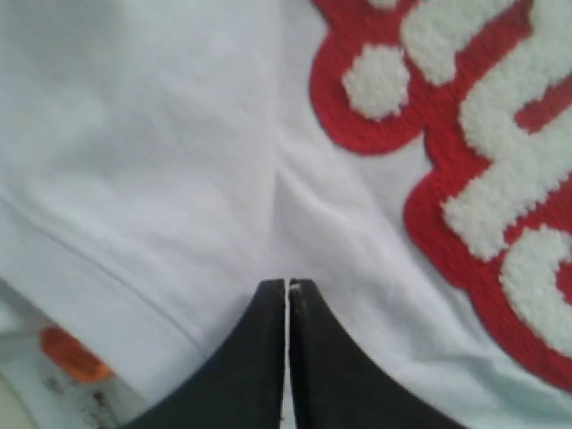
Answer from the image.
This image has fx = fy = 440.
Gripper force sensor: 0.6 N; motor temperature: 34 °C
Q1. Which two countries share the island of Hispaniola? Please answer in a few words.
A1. Haiti and the Dominican Republic

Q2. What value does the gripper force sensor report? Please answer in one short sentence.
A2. The gripper force sensor reports 0.6 N.

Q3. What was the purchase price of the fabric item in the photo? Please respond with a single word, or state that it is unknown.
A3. Unknown

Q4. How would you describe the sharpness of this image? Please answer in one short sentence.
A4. The image is rather soft and blurry.

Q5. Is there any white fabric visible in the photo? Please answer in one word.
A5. Yes

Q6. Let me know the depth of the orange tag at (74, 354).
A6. 15.2 cm

